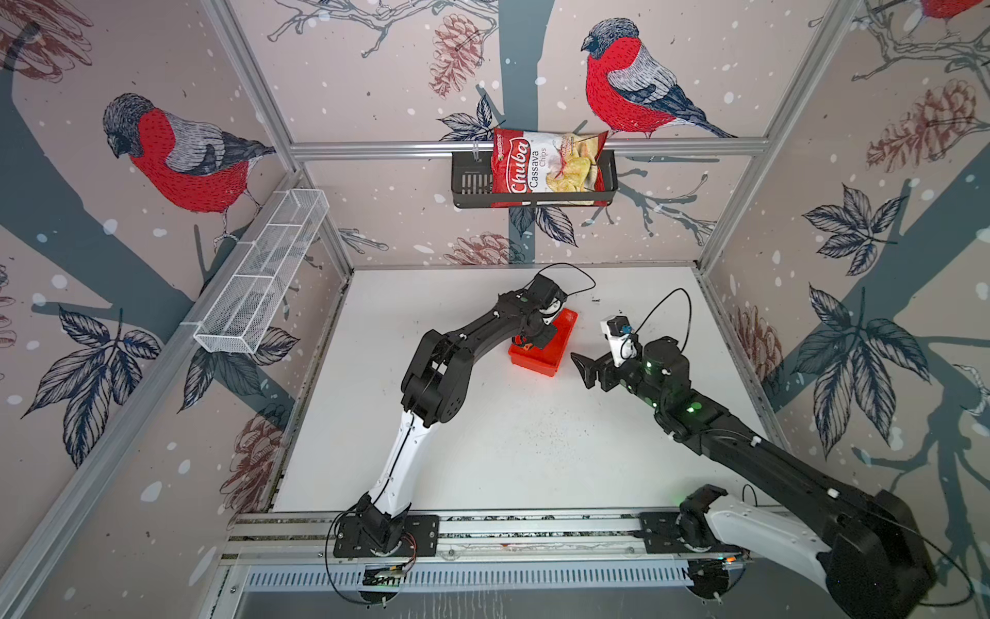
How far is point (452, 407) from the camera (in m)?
0.595
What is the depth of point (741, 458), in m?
0.519
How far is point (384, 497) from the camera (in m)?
0.633
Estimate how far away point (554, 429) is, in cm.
88.9
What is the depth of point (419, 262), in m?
1.261
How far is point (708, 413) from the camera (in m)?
0.587
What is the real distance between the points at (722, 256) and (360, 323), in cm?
113.8
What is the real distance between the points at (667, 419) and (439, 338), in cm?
39.2
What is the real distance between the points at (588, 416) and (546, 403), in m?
0.105
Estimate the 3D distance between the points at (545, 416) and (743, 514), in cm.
42.9
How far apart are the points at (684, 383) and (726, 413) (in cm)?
7.1
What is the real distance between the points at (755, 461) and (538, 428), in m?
0.476
